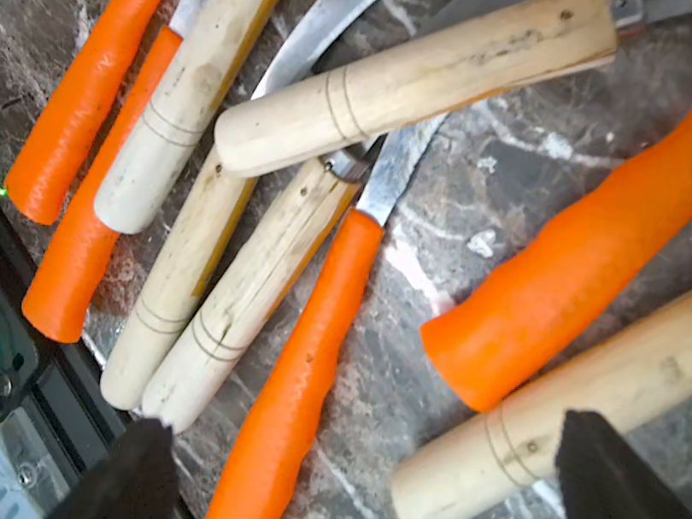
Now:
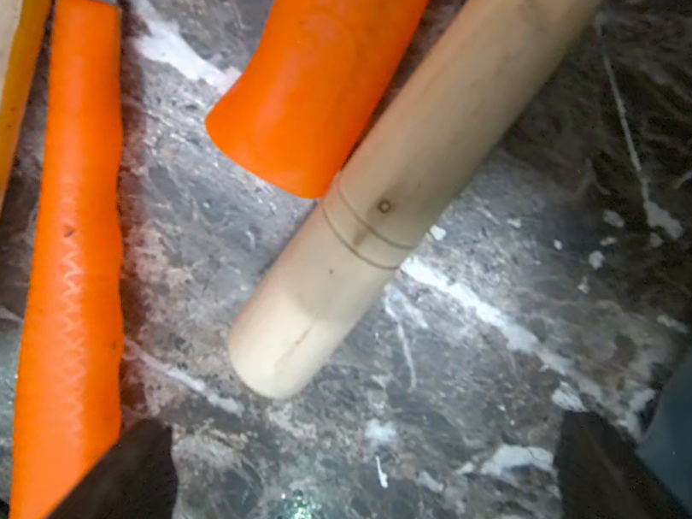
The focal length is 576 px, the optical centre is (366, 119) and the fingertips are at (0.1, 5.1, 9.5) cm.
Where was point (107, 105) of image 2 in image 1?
[357, 286]
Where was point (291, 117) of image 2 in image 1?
[483, 358]
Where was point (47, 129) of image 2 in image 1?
[315, 287]
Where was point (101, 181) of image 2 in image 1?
[338, 333]
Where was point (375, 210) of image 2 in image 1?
[524, 447]
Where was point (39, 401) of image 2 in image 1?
[250, 457]
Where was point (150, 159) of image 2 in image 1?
[369, 324]
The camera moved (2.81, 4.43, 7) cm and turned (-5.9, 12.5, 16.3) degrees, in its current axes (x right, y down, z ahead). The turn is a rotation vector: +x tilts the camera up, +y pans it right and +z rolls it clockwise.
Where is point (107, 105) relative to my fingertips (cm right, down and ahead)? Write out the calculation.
Same point in image 1: (357, 286)
Lens distortion: small
Corrected for the turn = (357, 286) rotated by (5.9, -12.5, -16.3) degrees = (272, 240)
Shift in x = 272 - 107 = 165 px
Pixels from centre = 272 - 366 = -94 px
Depth = (focal length × move right - pixels from centre × move ahead) / shift = (576 × 2.81 - (-94) × 7) / 165 = (1618.56 - (-658)) / 165 = 2276.56 / 165 = 13.8 cm
Right of the camera = (x - centre x) × depth / focal length = (107 - 366) × 13.8 / 576 = -6.2 cm
Down from the camera = (y - centre y) × depth / focal length = (105 - 119) × 13.8 / 576 = -0.3 cm
Offset = (right, down, depth) - fingertips = (-6.2, -0.3, 13.8) - (0.1, 5.1, 9.5) = (-6.3, -5.4, 4.3) cm
Would the fingertips close on that exact spot? no
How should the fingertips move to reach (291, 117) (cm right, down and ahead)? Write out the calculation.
Same point in image 1: (483, 358)
Lens distortion: small, but non-square pixels can throw off triangulation
Depth ≈ 12.2 cm
Right of the camera = (x - centre x) × depth / focal length = (291 - 366) × 12.2 / 576 = -1.6 cm
Down from the camera = (y - centre y) × depth / focal length = (117 - 119) × 12.2 / 576 = 0.0 cm
Offset = (right, down, depth) - fingertips = (-1.6, 0.0, 12.2) - (0.1, 5.1, 9.5) = (-1.7, -5.1, 2.7) cm
Would the fingertips close on that exact spot? no
